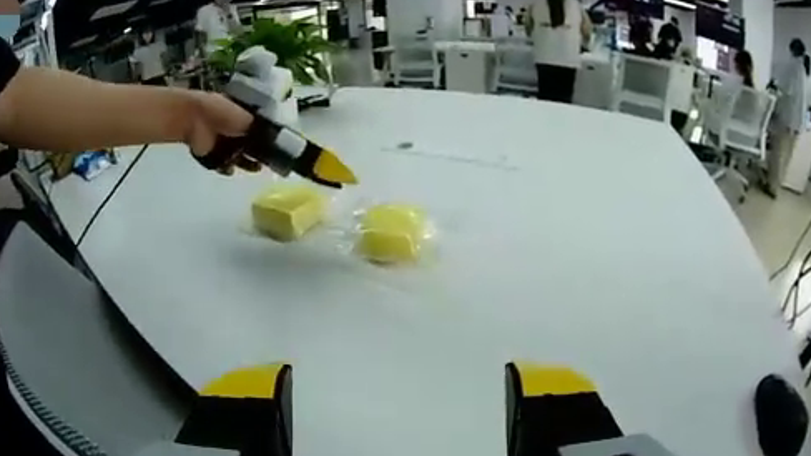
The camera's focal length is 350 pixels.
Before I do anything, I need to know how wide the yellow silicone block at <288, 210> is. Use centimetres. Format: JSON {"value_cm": 10.0}
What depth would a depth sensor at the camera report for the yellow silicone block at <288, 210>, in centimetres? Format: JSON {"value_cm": 44.9}
